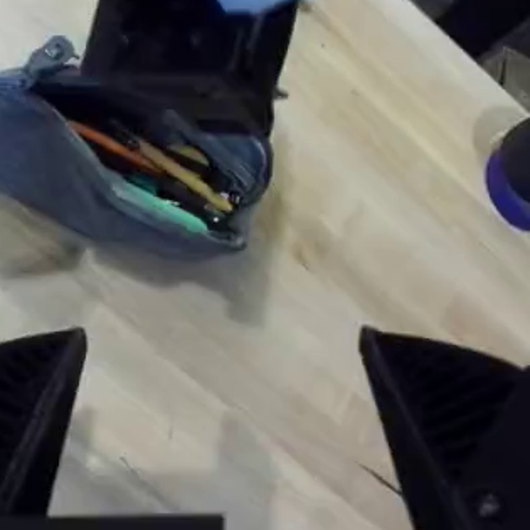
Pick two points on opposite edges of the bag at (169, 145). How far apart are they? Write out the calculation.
Actual span ≈ 19.6 cm
Endpoints: (20, 68), (263, 193)
Apparent span = sqrt((263 - 20)^2 + (193 - 68)^2) = 273 px
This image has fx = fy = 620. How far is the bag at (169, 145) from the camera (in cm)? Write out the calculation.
Distance = focal length * actual span / apparent span = 620 * 19.6 / 273 = 44.5 cm
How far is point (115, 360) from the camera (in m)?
0.465
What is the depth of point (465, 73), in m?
0.637
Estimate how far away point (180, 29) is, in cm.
22.3
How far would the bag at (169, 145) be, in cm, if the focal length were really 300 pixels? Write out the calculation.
Distance = focal length * actual span / apparent span = 300 * 19.6 / 273 = 21.5 cm
